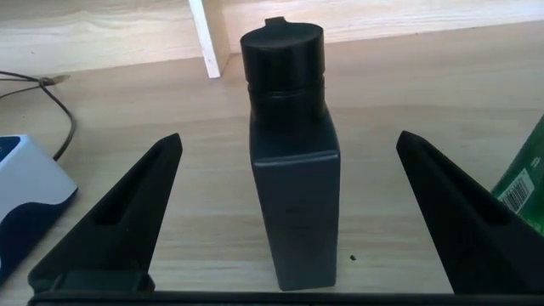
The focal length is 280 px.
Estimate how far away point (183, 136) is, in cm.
32.5
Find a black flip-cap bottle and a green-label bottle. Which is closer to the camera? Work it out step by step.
Black flip-cap bottle: at (291, 171), depth ≈ 10.4 cm
Green-label bottle: at (524, 183), depth ≈ 13.1 cm
Comparison: 10.4 < 13.1
Answer: black flip-cap bottle
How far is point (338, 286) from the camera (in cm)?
17.5
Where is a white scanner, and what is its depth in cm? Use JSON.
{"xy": [26, 200], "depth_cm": 21.2}
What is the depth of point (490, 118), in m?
0.283
